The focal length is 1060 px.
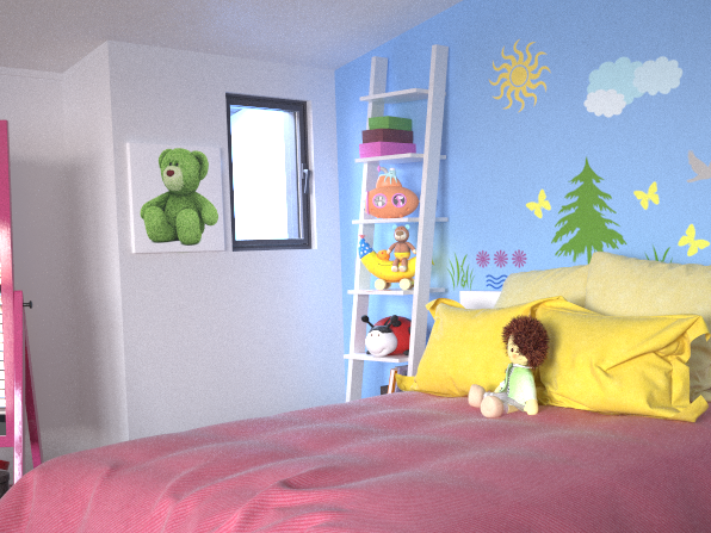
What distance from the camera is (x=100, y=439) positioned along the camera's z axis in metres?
4.47

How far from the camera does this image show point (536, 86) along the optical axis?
427 centimetres

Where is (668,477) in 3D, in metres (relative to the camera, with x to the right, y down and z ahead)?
(0.83, 0.56, 2.72)

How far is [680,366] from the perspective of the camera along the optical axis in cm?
320

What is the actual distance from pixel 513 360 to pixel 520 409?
16 cm

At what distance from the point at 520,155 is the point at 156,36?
153 centimetres

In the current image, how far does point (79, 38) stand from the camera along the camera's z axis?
4220 millimetres

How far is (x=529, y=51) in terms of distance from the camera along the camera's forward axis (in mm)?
4292

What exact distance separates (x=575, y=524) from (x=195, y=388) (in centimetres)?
247

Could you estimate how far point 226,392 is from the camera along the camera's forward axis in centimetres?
465

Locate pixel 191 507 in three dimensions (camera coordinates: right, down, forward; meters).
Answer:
(-0.39, 0.57, 2.51)

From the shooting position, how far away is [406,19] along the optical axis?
4.63m

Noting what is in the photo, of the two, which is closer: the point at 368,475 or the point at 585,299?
the point at 368,475

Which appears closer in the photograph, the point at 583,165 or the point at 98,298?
the point at 583,165

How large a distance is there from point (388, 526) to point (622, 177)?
88.1 inches

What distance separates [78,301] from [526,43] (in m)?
2.15

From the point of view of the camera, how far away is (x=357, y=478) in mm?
2546

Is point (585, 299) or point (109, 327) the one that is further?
point (109, 327)

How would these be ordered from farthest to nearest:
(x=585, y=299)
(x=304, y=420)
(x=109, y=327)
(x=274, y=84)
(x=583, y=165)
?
(x=274, y=84) → (x=109, y=327) → (x=583, y=165) → (x=585, y=299) → (x=304, y=420)

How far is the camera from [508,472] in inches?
99.1

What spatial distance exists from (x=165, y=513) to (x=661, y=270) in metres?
1.93

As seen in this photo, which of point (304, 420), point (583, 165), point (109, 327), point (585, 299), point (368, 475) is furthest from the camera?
point (109, 327)

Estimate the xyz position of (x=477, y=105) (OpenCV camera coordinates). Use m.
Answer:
(0.52, -0.68, 4.49)
